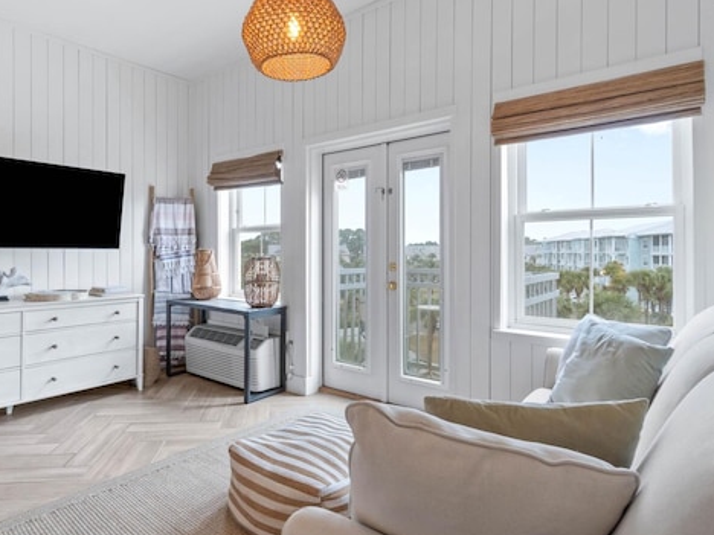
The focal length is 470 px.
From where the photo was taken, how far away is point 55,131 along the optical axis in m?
3.62

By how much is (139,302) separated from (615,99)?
3.52 metres

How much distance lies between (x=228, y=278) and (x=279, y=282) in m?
0.91

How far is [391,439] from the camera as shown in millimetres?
821

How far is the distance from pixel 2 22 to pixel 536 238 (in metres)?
4.08

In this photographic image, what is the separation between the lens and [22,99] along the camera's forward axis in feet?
11.2

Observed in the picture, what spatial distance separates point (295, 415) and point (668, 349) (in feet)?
7.55

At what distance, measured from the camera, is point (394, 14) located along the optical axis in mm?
3144

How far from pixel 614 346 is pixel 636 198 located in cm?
106

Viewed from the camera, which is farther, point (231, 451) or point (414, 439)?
point (231, 451)

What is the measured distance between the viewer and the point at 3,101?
3.33 m

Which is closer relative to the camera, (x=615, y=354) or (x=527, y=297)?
(x=615, y=354)

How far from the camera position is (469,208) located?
2846 mm

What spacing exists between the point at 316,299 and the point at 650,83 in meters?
2.54

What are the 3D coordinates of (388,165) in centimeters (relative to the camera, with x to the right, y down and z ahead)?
(22, -75, 338)

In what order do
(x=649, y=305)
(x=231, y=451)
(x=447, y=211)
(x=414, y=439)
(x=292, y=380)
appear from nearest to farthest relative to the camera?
(x=414, y=439), (x=231, y=451), (x=649, y=305), (x=447, y=211), (x=292, y=380)

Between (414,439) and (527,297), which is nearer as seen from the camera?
(414,439)

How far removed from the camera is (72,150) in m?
3.74

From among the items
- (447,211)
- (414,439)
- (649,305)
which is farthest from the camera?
(447,211)

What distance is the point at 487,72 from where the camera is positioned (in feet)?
9.04

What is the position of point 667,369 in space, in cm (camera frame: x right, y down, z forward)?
(105, 34, 165)

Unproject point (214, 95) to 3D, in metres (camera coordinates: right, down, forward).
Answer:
(-1.38, -1.66, 4.35)

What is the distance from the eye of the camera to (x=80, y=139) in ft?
12.4
